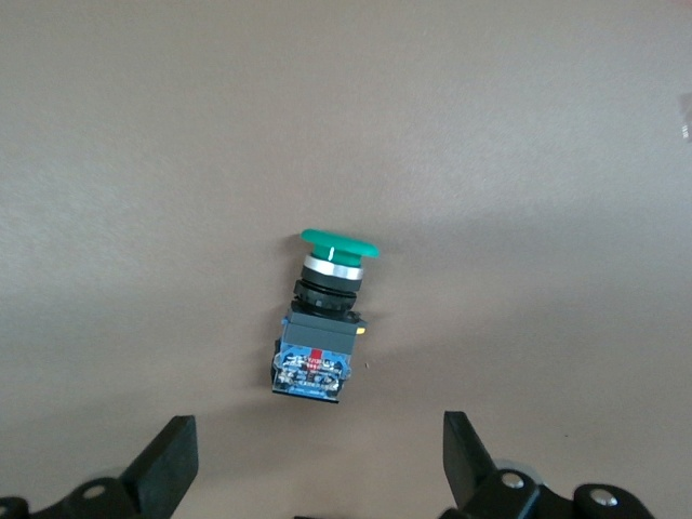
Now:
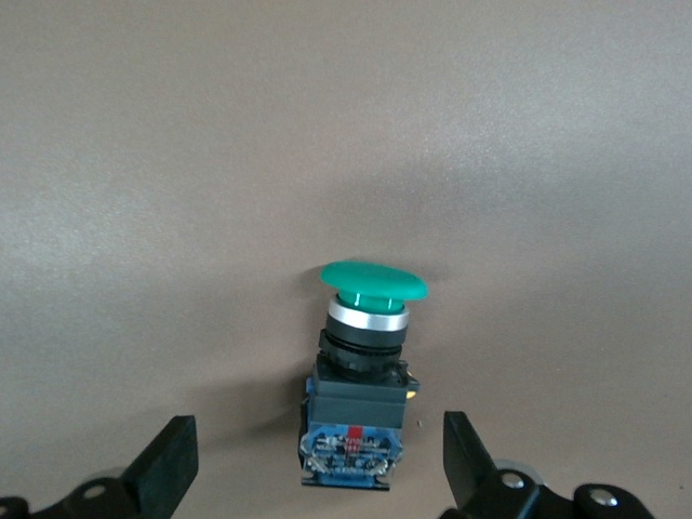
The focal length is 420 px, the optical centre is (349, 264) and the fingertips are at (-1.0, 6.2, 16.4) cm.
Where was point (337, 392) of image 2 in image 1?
[305, 322]
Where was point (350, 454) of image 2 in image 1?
[311, 371]
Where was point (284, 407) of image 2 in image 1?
[262, 342]
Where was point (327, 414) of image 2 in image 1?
[296, 338]
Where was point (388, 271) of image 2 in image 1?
[352, 239]
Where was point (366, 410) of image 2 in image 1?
[326, 338]
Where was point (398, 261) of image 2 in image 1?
[360, 236]
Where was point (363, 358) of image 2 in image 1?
[327, 297]
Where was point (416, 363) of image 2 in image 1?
[367, 316]
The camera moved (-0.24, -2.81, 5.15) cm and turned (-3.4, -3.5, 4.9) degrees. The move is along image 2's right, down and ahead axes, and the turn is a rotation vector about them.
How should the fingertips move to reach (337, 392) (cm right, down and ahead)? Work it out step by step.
Match in image 1: (305, 322)
Lens distortion: small
Without the rotation = (305, 322) rotated by (3.4, 3.5, -4.9) degrees = (335, 299)
Shift in y = 299 - 392 = -93 px
Pixels from centre = 299 - 264 = 35 px
Depth = (focal length * move down - pixels from centre * move ahead) / shift = (420 * (-2.81) - 35 * 5.15) / (-93) = (-1180.2 - 180.25) / (-93) = -1360.45 / (-93) = 14.6 cm
Right of the camera = (x - centre x) * depth / focal length = (337 - 349) * 14.6 / 420 = -0.4 cm
Down from the camera = (y - centre y) * depth / focal length = (392 - 264) * 14.6 / 420 = 4.4 cm
Offset = (right, down, depth) - fingertips = (-0.4, 4.4, 14.6) - (-1.0, 6.2, 16.4) = (0.6, -1.8, -1.8) cm
Between the fingers? no
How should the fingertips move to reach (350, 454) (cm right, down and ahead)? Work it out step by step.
Match in image 1: (311, 371)
Lens distortion: small
Without the rotation = (311, 371) rotated by (3.4, 3.5, -4.9) degrees = (345, 346)
Shift in y = 346 - 454 = -108 px
Pixels from centre = 346 - 264 = 82 px
Depth = (focal length * move down - pixels from centre * move ahead) / shift = (420 * (-2.81) - 82 * 5.15) / (-108) = (-1180.2 - 422.3) / (-108) = -1602.5 / (-108) = 14.8 cm
Right of the camera = (x - centre x) * depth / focal length = (350 - 349) * 14.8 / 420 = 0.0 cm
Down from the camera = (y - centre y) * depth / focal length = (454 - 264) * 14.8 / 420 = 6.7 cm
Offset = (right, down, depth) - fingertips = (0.0, 6.7, 14.8) - (-1.0, 6.2, 16.4) = (1.0, 0.5, -1.6) cm
Between the fingers? yes
